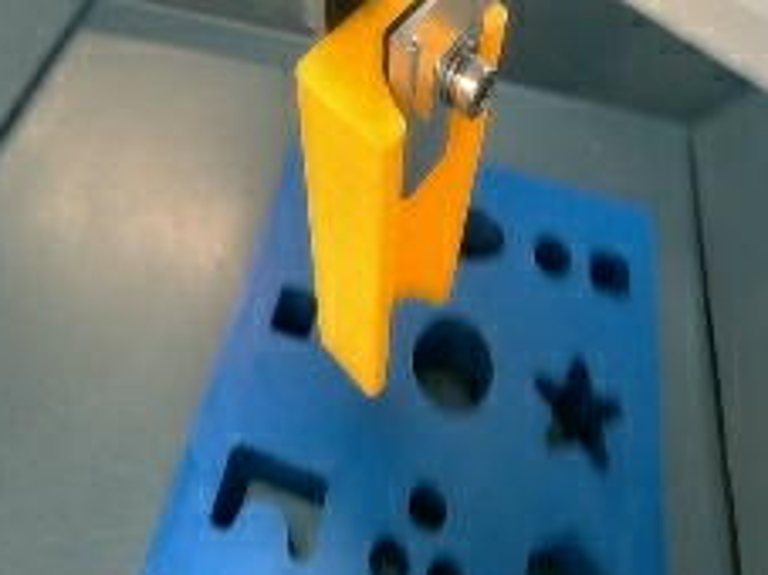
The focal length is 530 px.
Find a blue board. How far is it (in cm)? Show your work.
Pixel: (499, 505)
Opposite edges: (205, 407), (657, 437)
Size in the image = sqrt((657 - 205)^2 + (437 - 407)^2) = 453 px
Real size: about 22.9 cm
Depth = focal length * real size / size in the image = 530 * 22.9 / 453 = 26.8 cm
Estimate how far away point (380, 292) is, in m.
0.152
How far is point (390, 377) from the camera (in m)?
0.277
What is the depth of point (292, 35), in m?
0.474
